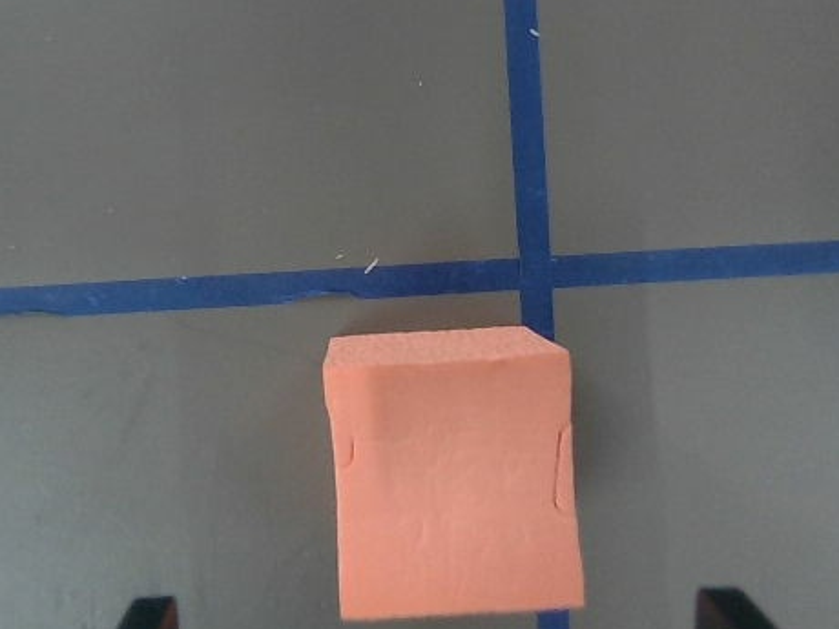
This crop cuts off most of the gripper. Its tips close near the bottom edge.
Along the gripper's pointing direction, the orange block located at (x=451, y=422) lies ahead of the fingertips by 0.05 metres.
